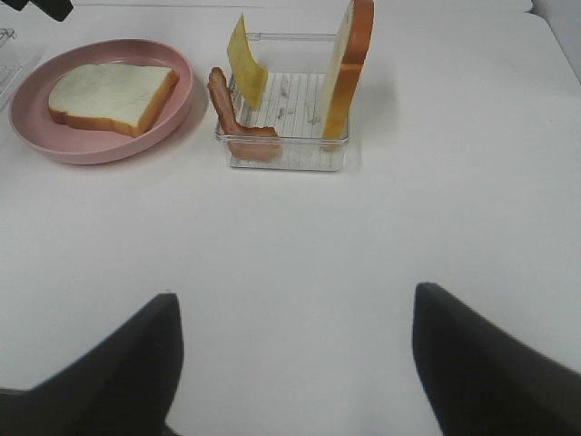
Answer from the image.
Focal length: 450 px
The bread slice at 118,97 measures 0.129 m across.
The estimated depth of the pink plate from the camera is 0.501 m.
